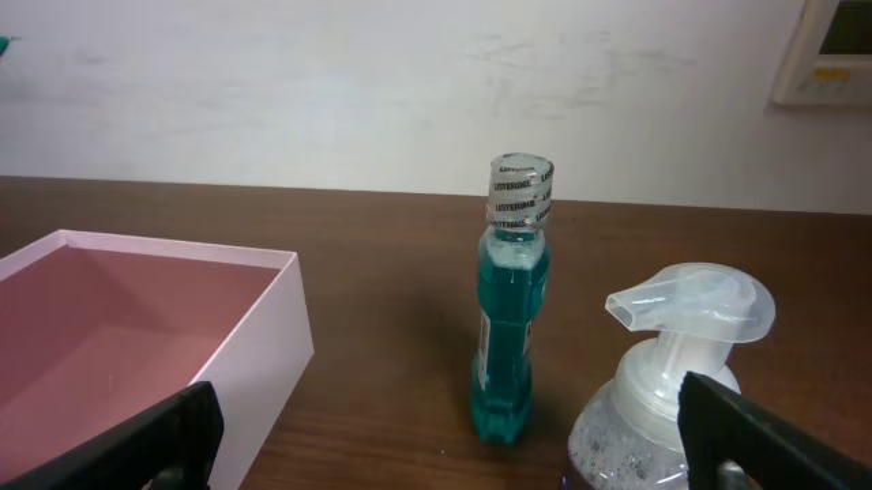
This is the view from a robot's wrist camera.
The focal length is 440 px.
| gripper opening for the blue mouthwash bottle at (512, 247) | 3 centimetres |
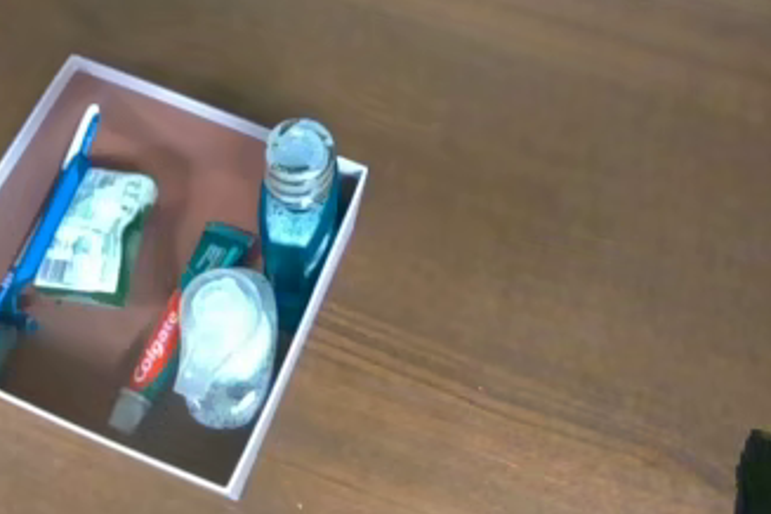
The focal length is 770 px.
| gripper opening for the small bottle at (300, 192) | 4 centimetres |
